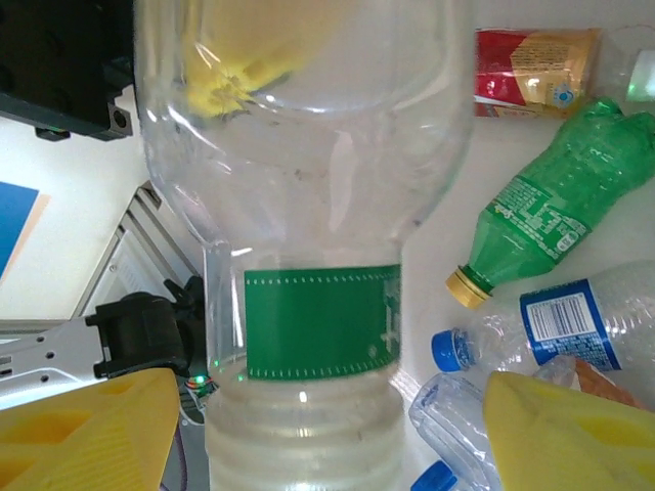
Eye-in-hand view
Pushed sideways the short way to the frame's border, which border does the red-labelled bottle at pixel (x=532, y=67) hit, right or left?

Right.

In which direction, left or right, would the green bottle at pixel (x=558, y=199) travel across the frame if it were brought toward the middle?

Left.

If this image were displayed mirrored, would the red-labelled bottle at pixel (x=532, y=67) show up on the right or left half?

Left.

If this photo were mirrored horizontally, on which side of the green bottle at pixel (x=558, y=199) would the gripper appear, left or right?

Right.

